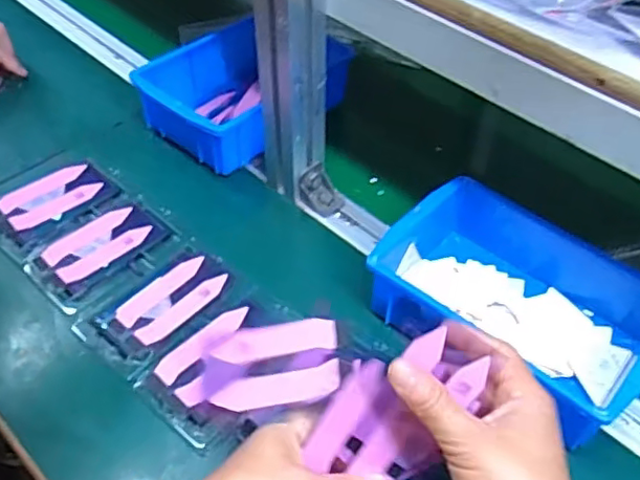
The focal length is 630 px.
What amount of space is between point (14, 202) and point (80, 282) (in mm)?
117

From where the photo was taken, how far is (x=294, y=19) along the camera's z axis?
1.551 ft

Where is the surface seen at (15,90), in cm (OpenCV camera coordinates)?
(-33.5, -16.4, 70.3)

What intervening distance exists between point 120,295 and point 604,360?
0.384 m

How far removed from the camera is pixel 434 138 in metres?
0.890

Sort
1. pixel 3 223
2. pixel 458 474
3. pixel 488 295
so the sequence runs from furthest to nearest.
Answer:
pixel 3 223
pixel 488 295
pixel 458 474

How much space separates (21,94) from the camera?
70.2 centimetres

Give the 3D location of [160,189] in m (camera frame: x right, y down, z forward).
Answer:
(-0.150, -0.048, 0.599)

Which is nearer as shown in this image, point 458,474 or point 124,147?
point 458,474

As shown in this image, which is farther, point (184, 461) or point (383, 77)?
point (383, 77)

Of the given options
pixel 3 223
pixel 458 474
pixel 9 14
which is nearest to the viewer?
pixel 458 474

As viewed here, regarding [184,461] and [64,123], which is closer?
[184,461]

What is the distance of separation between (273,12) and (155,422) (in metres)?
0.314

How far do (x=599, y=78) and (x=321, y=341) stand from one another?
8.83 inches

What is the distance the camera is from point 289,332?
400 mm

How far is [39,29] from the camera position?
0.797 metres

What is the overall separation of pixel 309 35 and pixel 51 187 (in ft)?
0.927

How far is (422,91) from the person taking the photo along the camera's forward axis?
864 mm

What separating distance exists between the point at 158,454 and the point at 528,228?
35.2 centimetres

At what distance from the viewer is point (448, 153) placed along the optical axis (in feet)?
2.949

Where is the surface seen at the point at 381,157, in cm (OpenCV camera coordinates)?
(9.0, -11.9, 91.5)

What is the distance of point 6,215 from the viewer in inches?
22.46

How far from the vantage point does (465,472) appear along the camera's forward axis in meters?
0.309
